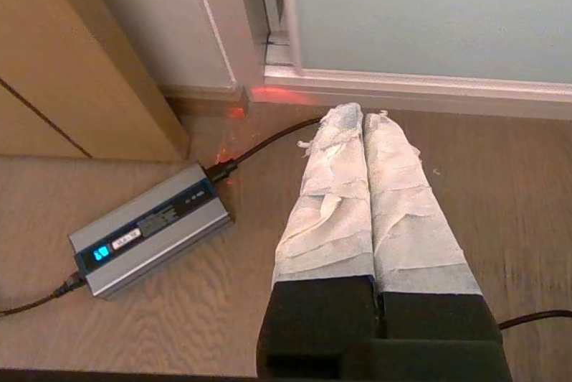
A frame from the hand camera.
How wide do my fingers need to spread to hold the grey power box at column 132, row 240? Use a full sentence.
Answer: Measured across, the grey power box at column 132, row 240 comes to 10.3 centimeters.
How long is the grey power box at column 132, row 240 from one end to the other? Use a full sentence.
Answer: Measured along its longest side, the grey power box at column 132, row 240 is about 21.2 centimeters.
